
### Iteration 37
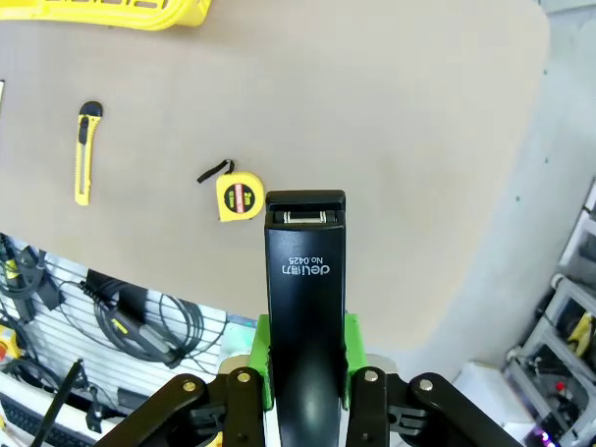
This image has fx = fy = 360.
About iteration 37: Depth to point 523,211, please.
Maybe 50.2 in.


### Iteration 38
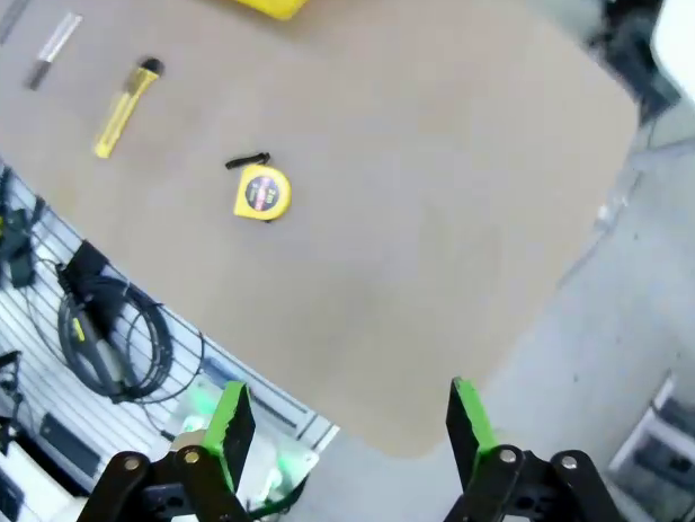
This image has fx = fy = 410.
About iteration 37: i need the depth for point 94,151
18.2 in, roughly.

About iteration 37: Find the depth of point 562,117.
Looks like 45.0 in.

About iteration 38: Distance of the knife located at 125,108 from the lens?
Approximately 19.5 in.

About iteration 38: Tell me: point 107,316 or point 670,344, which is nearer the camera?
Point 107,316 is nearer the lens.

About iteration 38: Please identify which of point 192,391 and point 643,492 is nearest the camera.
Closer: point 192,391

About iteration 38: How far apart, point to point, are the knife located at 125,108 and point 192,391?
That's roughly 20.3 in.

